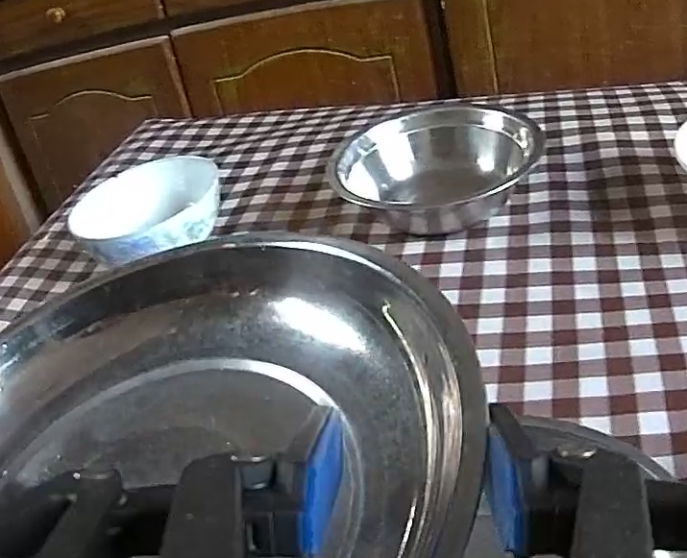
1. What distance separates the spot at <108, 444> from the spot at <533, 271> (m)? Leave out the unit.
0.339
2. closest to cam between the spot at <608, 523> and the spot at <40, 252>?
spot at <608, 523>
3. Depth reading at the spot at <533, 271> (m)? Leave out the unit.
0.469
4. What's the as-the-crow-flies distance from the spot at <311, 383> to the spot at <608, 523> (m)? Leave out the unit.
0.122
5. Estimate the distance from the camera to the spot at <311, 383>. Give it in m. Leave out the unit.
0.189
6. Depth estimate for the spot at <42, 389>, please. Give it in m. Leave out the unit.
0.216
7. Is the spot at <186, 550> farther from the camera than the spot at <108, 444>, or is it the other way around?
spot at <108, 444>
